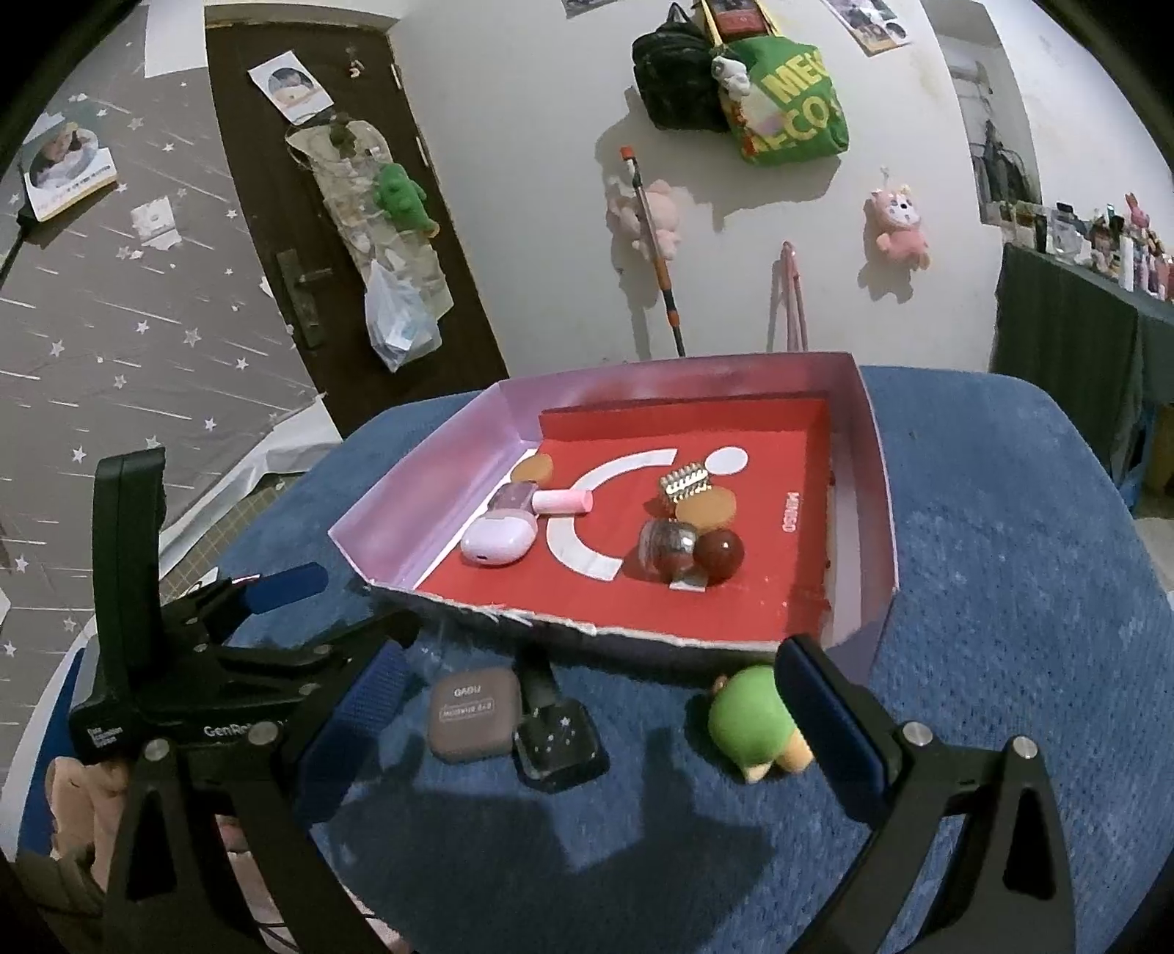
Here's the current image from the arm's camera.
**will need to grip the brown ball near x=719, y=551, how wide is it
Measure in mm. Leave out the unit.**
25

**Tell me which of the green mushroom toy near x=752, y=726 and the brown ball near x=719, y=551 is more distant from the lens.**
brown ball

